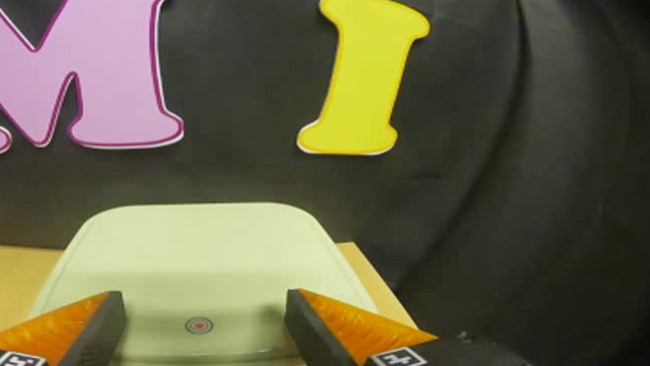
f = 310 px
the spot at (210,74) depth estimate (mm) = 338
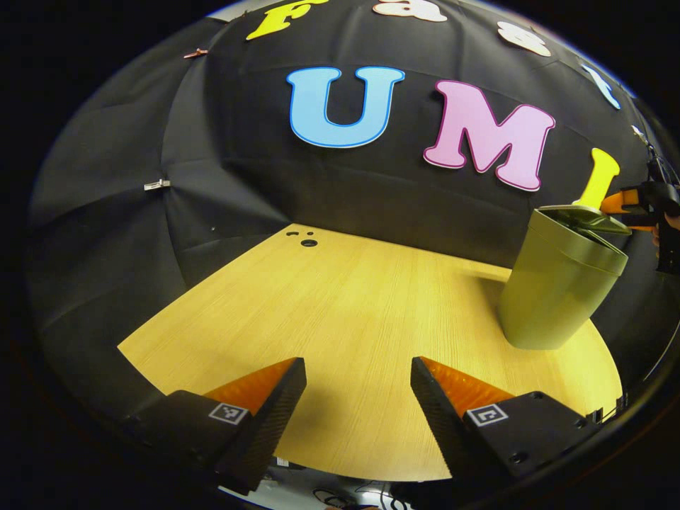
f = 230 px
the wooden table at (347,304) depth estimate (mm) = 471
